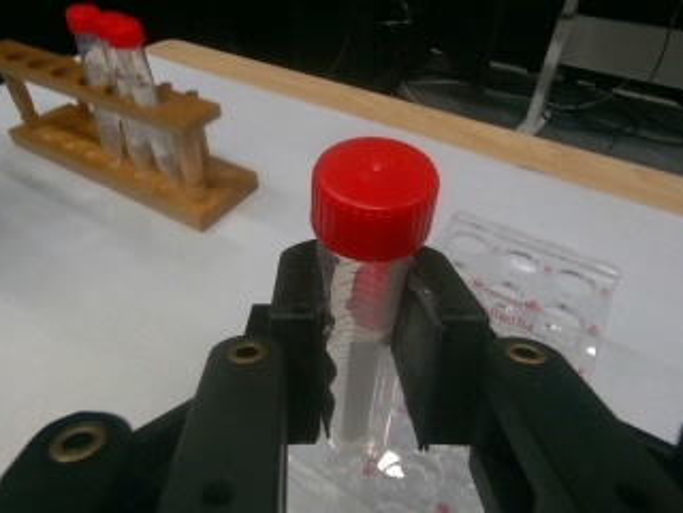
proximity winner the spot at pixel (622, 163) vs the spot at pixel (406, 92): the spot at pixel (622, 163)
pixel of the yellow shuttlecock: no yellow shuttlecock in this image
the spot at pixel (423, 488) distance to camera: 14.7 cm
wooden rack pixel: (126, 137)
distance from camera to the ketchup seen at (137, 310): no ketchup in view
